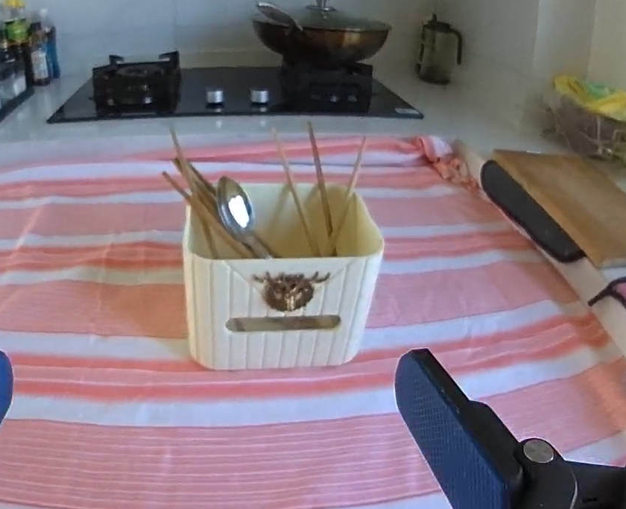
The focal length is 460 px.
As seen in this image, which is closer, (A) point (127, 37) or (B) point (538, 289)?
(B) point (538, 289)

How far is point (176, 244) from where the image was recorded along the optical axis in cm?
55.3

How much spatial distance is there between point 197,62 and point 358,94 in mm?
513

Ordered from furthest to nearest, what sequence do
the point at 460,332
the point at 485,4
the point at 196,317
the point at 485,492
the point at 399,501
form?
the point at 485,4 → the point at 460,332 → the point at 196,317 → the point at 399,501 → the point at 485,492

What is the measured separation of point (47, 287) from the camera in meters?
0.452

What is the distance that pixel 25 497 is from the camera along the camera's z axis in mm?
259

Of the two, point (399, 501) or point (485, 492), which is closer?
point (485, 492)

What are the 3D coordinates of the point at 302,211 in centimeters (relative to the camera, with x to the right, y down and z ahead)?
(-1.0, -4.2, 45.1)

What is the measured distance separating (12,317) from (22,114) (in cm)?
61.0

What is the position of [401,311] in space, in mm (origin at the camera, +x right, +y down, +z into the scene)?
(97, 62, 493)

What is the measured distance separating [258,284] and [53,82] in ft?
3.422

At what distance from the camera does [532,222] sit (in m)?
0.611

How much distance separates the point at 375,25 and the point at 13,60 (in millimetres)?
869

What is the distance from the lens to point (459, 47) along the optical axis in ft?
3.737

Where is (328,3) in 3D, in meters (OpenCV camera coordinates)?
(0.075, -0.700, 1.168)

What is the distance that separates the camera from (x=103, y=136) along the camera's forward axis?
0.697 metres

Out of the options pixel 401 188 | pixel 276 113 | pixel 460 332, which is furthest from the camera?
pixel 276 113

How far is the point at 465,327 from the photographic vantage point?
0.479 meters

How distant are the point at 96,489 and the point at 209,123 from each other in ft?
2.123

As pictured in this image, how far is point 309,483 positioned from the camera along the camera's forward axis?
0.319 metres

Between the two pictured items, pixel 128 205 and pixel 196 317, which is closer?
pixel 196 317

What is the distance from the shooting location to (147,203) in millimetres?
625

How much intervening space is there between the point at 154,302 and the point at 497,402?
14.27 inches
